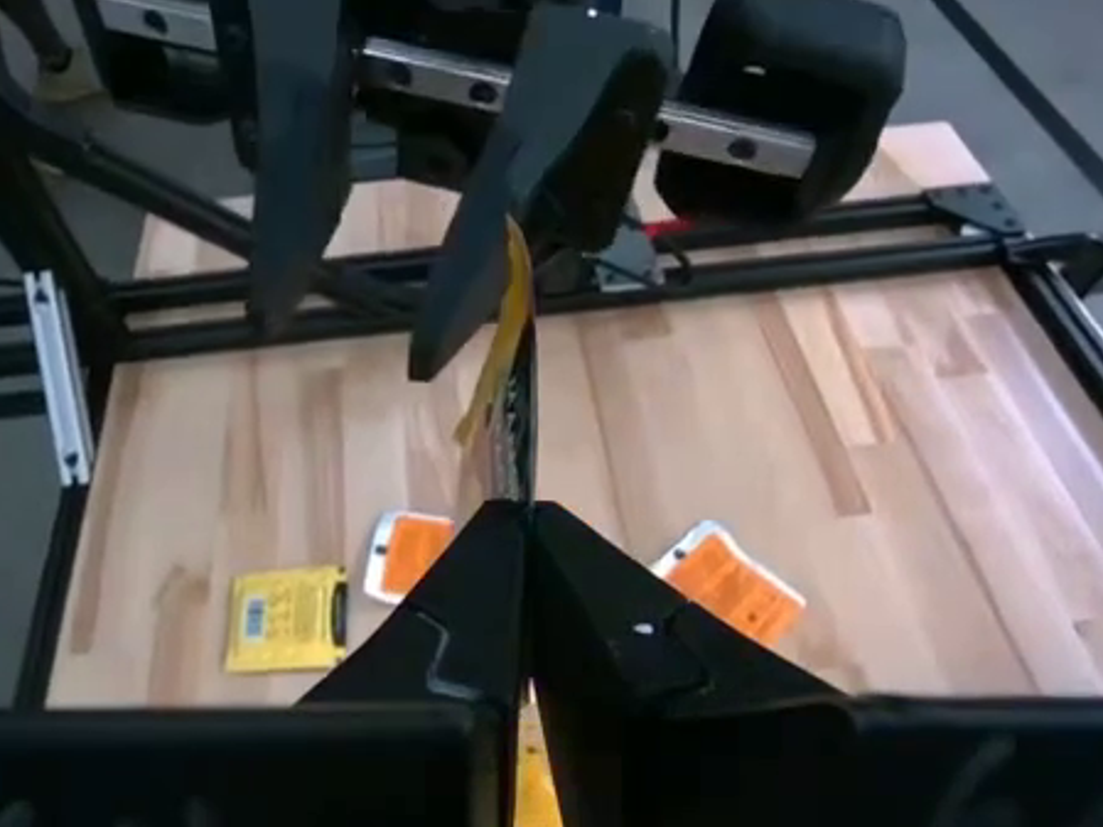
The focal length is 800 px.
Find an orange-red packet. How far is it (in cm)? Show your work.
Location: (706, 568)
Endpoints: (681, 543), (783, 632)
Size in the image = sqrt((783 - 681)^2 + (632 - 543)^2) = 135 px
True size ≈ 7.9 cm
Distance = focal length * true size / size in the image = 800 * 7.9 / 135 = 46.8 cm
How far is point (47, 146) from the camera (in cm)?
48.0
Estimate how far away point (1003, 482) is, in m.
0.531
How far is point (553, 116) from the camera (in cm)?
15.3
